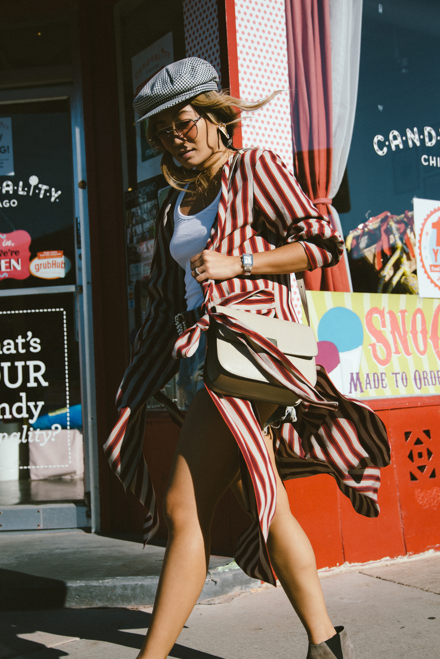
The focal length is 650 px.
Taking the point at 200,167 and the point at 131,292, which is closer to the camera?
the point at 200,167

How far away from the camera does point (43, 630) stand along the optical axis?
280 cm

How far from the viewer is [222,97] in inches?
84.3

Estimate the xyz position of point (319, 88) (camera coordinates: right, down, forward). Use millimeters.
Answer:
(610, -1474, 3940)

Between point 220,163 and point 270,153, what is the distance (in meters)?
0.17

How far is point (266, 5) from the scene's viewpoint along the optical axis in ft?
12.1

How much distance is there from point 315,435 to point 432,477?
1799 mm

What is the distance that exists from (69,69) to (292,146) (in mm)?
1892

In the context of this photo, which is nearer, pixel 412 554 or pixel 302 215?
pixel 302 215

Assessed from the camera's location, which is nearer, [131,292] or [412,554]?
[412,554]

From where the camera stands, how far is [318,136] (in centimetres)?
391

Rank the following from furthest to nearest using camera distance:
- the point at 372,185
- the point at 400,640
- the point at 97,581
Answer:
the point at 372,185, the point at 97,581, the point at 400,640

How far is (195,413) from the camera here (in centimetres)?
195

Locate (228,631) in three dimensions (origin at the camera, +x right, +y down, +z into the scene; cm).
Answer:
(3, 125, 266)

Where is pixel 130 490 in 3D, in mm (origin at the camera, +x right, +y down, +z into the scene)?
(-310, 557, 2242)

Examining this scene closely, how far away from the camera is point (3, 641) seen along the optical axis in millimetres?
2669

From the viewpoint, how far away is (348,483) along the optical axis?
2.19 meters

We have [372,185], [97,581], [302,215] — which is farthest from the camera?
[372,185]

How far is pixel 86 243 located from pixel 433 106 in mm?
2570

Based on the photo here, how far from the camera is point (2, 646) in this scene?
260cm

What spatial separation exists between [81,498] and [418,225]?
2923 millimetres

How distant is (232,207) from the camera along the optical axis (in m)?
2.07

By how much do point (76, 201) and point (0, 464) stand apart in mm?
1942
